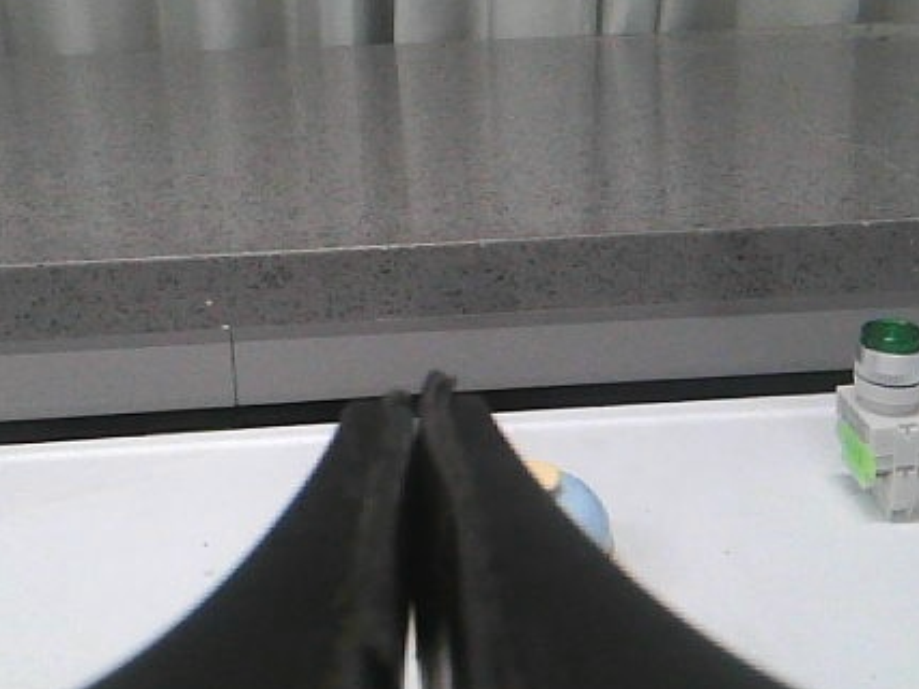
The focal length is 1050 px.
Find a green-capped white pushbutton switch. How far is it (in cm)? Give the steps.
Pixel: (889, 427)
Edge pixels: (889, 319), (889, 519)
Span in pixels = 519 - 319 = 200 px
Physical span ≈ 8.5 cm
Depth = focal length * physical span / span in pixels = 1050 * 8.5 / 200 = 44.6 cm
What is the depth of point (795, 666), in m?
0.37
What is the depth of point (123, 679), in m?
0.07
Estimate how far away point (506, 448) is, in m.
0.11
